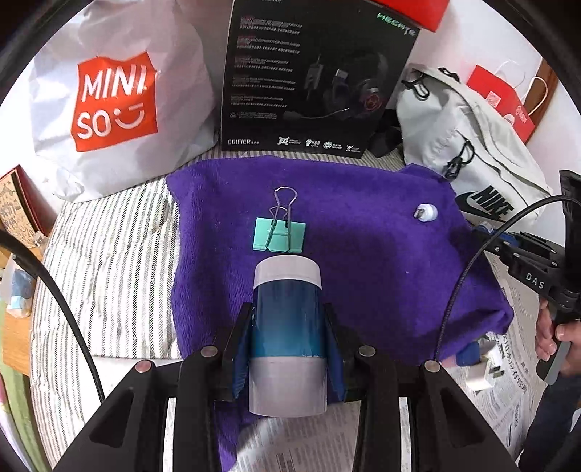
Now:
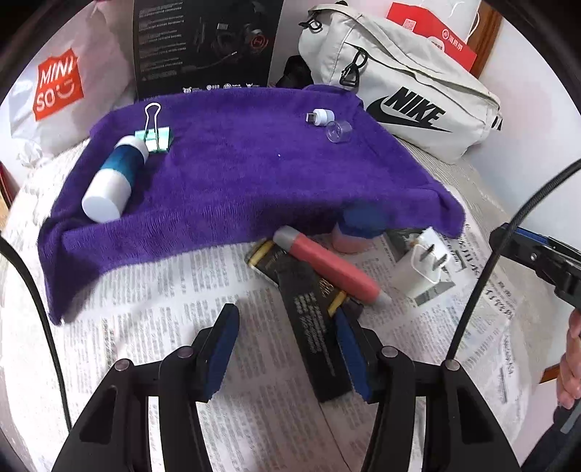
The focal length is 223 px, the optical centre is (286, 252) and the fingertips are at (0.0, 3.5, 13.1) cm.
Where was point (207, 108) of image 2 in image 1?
[323, 185]
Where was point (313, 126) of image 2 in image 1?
[418, 222]
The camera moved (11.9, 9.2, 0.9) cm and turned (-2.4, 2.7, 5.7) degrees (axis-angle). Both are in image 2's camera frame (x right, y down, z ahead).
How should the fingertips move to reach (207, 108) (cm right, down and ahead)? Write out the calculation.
Same point in image 1: (323, 185)
Lens distortion: too large to triangulate
Depth by eye ~ 21.8 cm
Right of the camera ~ -9.7 cm
Down from the camera ~ -17.6 cm
Offset = (right, down, depth) - fingertips = (-9.7, -17.6, 21.8) - (0.0, 3.5, 13.1) = (-9.7, -21.1, 8.7) cm
Between the fingers? no
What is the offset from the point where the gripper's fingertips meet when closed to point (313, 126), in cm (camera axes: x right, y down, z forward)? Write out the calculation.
Same point in image 1: (418, 222)
Lens distortion: too large to triangulate
Depth by eye ~ 24.5 cm
Right of the camera ~ 3.3 cm
Down from the camera ~ -15.7 cm
Offset = (right, down, depth) - fingertips = (3.3, -15.7, 24.5) - (0.0, 3.5, 13.1) = (3.3, -19.2, 11.4) cm
Between the fingers? no
